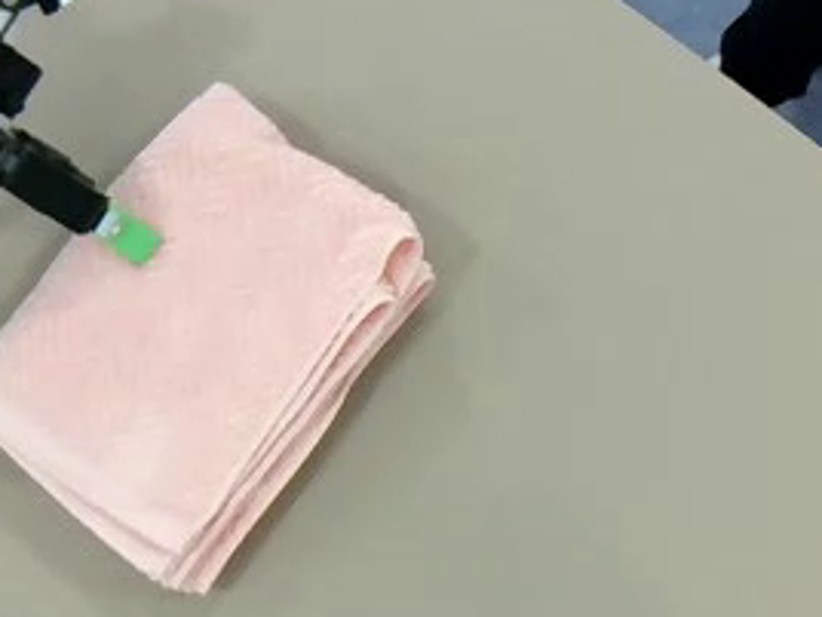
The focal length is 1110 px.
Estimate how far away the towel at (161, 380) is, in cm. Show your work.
Actual size ≈ 25.3 cm
Endpoints: (68, 508), (321, 164)
Apparent size = sqrt((321 - 68)^2 + (508 - 164)^2) = 427 px
Depth = focal length * actual size / apparent size = 1110 * 25.3 / 427 = 65.8 cm
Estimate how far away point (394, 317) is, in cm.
66.5
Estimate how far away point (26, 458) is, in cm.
62.7
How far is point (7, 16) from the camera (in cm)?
57.3
